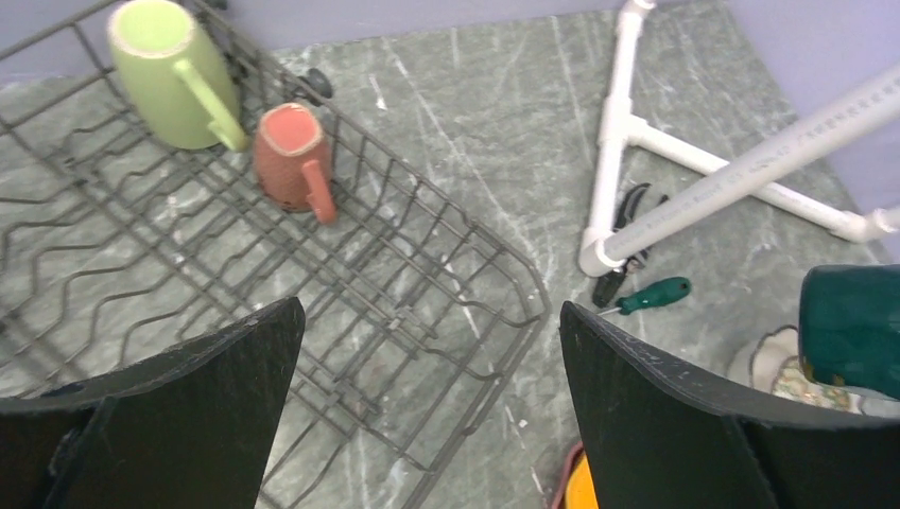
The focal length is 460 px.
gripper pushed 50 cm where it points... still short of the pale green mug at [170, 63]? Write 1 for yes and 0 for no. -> 0
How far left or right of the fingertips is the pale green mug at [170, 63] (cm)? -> left 20.2
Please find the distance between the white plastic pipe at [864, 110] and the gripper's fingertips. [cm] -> 25.0
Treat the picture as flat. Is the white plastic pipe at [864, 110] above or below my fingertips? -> above
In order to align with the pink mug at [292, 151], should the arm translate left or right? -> left
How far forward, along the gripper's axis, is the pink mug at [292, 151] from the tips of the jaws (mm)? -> 200
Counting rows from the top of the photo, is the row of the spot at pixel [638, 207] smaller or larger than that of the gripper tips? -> smaller
